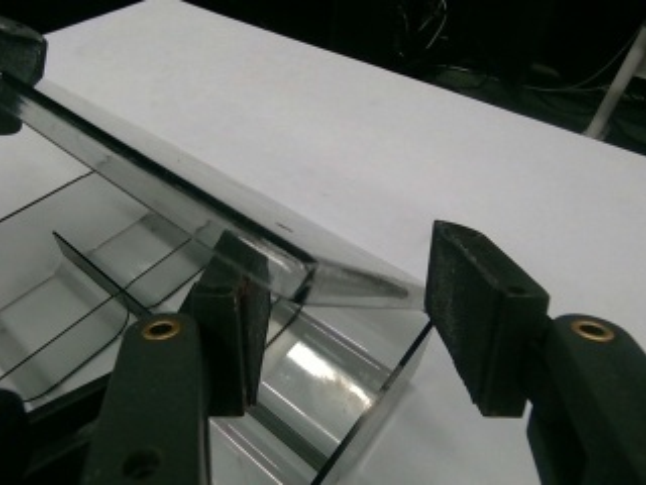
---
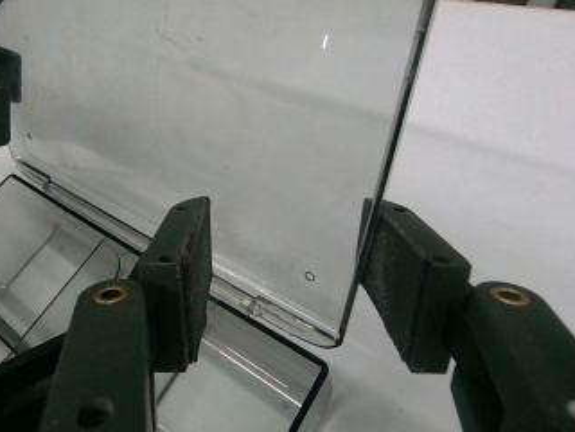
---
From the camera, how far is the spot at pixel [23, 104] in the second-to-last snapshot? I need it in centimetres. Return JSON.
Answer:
{"estimate_cm": 12.6}
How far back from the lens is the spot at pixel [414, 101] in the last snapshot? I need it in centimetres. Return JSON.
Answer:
{"estimate_cm": 22.5}
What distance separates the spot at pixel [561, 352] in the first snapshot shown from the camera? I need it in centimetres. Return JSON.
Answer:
{"estimate_cm": 6.1}
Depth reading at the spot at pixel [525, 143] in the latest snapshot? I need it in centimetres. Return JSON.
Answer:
{"estimate_cm": 19.8}
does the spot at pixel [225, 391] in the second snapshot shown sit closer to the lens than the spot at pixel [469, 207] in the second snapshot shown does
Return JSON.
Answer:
{"estimate": true}
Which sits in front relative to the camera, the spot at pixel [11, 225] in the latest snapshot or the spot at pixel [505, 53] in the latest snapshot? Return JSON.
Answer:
{"estimate": "spot at pixel [11, 225] in the latest snapshot"}
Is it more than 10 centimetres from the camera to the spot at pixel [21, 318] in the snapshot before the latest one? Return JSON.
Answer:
{"estimate": true}
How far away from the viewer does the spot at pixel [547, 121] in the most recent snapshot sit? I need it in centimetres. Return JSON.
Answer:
{"estimate_cm": 20.2}
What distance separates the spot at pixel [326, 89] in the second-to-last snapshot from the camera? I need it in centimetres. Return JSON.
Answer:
{"estimate_cm": 37.8}
